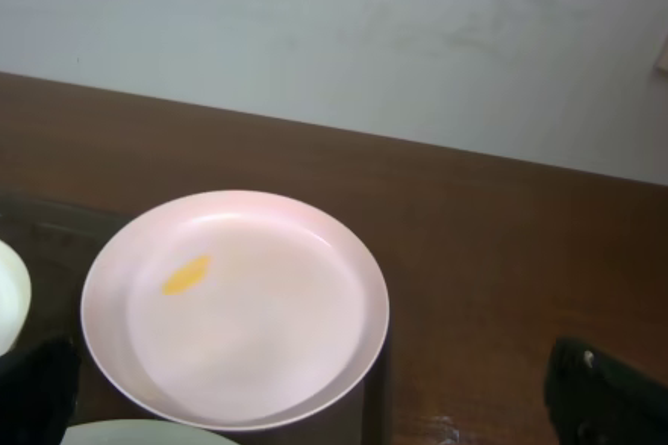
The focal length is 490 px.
In this picture, the tray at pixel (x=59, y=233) is left of the gripper or right?
left
In the approach direction, what's the distance between the fingertips and the tray? [centimetres] Number only.
24.7
